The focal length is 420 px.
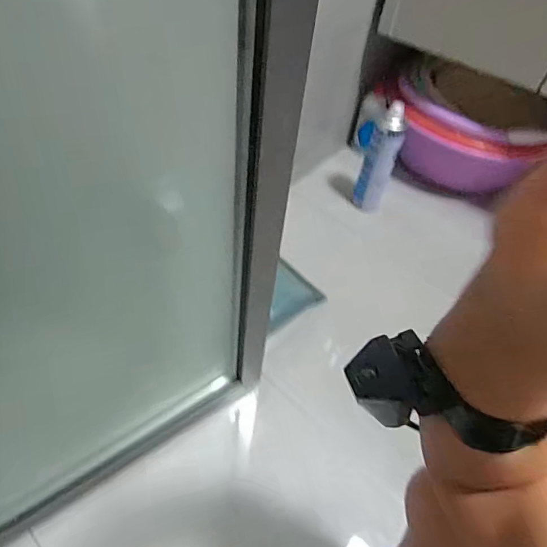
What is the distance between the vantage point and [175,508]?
646 mm

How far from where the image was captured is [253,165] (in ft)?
1.144

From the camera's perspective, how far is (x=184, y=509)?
647mm

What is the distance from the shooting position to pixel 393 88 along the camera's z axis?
3.256 ft

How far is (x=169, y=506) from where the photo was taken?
646 millimetres

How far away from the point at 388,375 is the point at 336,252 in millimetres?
849

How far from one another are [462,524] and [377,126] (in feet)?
2.526

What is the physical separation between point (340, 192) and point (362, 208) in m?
0.075

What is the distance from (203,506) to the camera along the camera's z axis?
64.8cm

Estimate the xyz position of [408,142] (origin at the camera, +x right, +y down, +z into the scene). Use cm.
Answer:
(30.1, -30.3, 96.7)

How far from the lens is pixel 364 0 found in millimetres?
840

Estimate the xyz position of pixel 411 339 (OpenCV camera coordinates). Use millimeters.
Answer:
(76, 35, 252)

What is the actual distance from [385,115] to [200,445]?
70.7 cm

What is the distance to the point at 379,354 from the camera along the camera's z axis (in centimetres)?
23.3

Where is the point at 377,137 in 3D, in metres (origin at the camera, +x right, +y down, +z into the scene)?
(0.216, -0.293, 0.892)

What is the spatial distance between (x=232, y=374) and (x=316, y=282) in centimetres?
44.9

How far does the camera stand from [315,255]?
3.568 ft
